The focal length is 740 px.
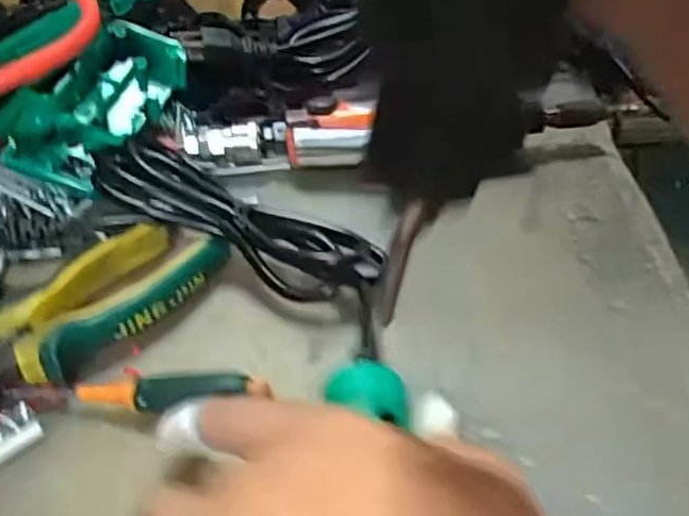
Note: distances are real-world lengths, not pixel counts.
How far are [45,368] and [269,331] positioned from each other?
0.310 feet

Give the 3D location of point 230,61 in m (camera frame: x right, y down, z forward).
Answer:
(-0.078, -0.135, 0.513)

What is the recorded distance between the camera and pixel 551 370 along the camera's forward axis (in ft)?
1.006

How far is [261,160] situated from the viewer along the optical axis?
1.466ft

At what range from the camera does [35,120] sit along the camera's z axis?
41.3 cm

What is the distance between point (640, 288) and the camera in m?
0.342

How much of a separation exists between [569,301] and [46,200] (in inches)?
11.39

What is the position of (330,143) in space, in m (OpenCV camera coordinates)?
(-0.008, -0.067, 0.431)

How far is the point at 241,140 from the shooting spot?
1.457 ft

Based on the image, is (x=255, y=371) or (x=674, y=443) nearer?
(x=674, y=443)

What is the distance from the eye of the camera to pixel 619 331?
323 mm

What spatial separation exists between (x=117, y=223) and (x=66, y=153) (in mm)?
77

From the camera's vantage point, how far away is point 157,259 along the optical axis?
0.387 metres

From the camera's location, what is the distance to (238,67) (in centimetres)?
51.8

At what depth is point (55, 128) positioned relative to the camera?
419mm

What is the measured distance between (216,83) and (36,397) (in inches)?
11.43

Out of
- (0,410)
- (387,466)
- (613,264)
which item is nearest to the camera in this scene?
(387,466)

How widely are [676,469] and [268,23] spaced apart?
0.478 meters

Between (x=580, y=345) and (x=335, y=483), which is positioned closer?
(x=335, y=483)

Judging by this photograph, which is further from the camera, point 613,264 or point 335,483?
point 613,264

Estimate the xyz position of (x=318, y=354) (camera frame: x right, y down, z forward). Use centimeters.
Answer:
(-1.1, 4.2, 32.3)

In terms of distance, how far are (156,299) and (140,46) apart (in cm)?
18.9

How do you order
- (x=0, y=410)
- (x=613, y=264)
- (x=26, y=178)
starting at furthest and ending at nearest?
(x=26, y=178)
(x=613, y=264)
(x=0, y=410)
